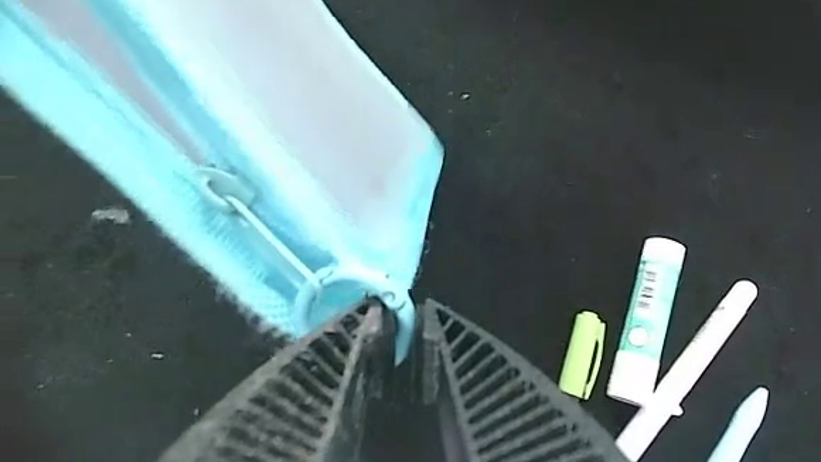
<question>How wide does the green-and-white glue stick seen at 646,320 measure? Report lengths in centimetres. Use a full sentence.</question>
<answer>The physical width of the green-and-white glue stick seen at 646,320 comes out to 2.0 cm.</answer>
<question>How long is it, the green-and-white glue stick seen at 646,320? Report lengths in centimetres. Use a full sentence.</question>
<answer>The span of the green-and-white glue stick seen at 646,320 along its longest direction is 8.3 cm.</answer>
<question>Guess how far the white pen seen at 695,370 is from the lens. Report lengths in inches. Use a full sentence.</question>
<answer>The white pen seen at 695,370 appears at a camera distance of 12.4 in.</answer>
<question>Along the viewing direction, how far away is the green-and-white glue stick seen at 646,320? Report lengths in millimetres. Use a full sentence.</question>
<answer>Measured from the camera, the green-and-white glue stick seen at 646,320 is 313 mm away.</answer>
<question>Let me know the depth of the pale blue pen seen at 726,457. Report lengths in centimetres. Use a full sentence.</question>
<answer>In camera coordinates, the pale blue pen seen at 726,457 has a depth of 30.9 cm.</answer>
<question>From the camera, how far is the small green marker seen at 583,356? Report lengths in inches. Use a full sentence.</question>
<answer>Measured from the camera, the small green marker seen at 583,356 is 12.1 in away.</answer>
